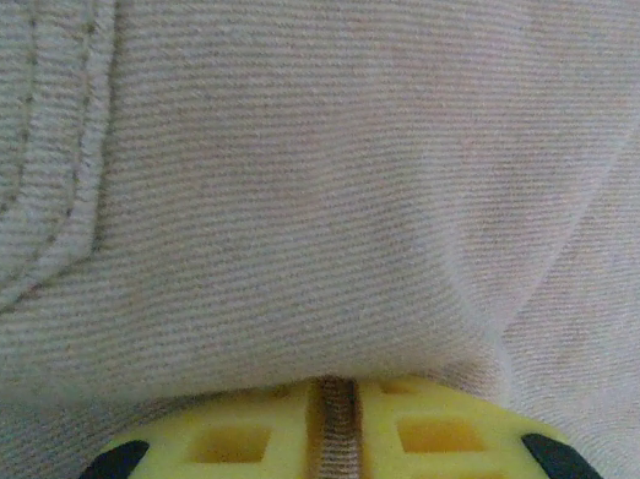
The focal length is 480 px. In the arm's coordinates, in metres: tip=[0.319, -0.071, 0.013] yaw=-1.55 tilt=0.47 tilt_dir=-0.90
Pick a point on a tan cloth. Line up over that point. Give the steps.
Tan cloth: at (237, 152)
Spot straight below the gripper: (327, 389)
Error right in the image ~ -0.019 m
Error up in the image ~ 0.046 m
Image right, in the arm's axes = (cos(yaw), sin(yaw)) = (cos(-1.55), sin(-1.55)) = (0.021, -1.000)
Image up, in the arm's axes = (-sin(yaw), cos(yaw)) = (1.000, 0.021)
Move = error right * image right + error up * image up = -0.019 * (0.021, -1.000) + 0.046 * (1.000, 0.021) = (0.046, 0.020) m
New position = tip + move = (0.319, -0.071) + (0.046, 0.020) = (0.365, -0.051) m
Length of the move = sqrt(0.046**2 + 0.020**2) = 0.050 m
Lined up already (within 0.02 m)? 0.050 >= 0.02, so no
